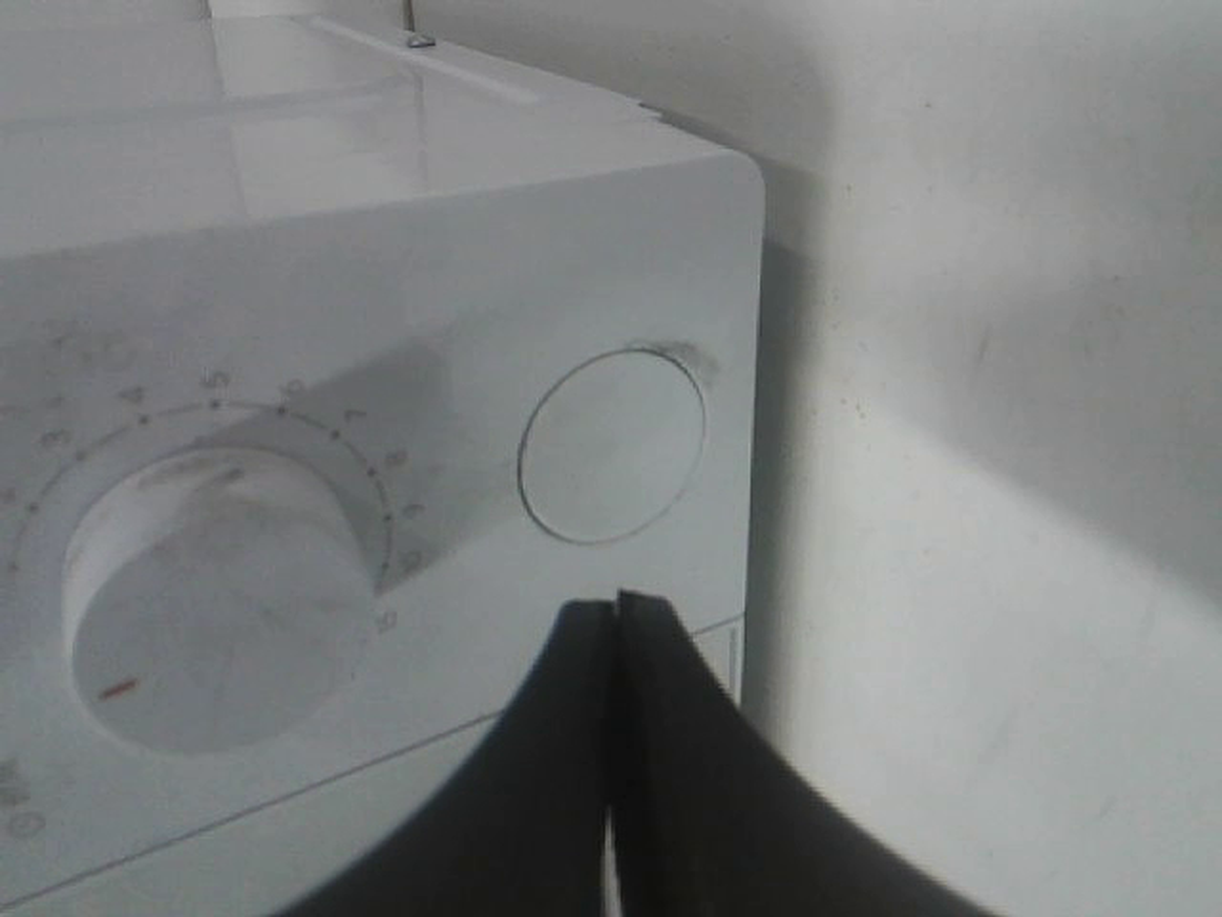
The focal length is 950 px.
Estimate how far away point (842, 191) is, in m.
0.164
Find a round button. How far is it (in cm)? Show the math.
Location: (613, 444)
Opposite edges: (536, 522), (688, 370)
Size in the image = √((688 - 536)² + (522 - 370)²) = 215 px
Actual size ≈ 3.6 cm
Depth = focal length · actual size / size in the image = 950 · 3.6 / 215 = 15.9 cm
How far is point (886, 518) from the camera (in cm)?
17.2
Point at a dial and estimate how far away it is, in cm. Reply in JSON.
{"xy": [209, 593], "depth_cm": 11.8}
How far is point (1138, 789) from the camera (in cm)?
13.7
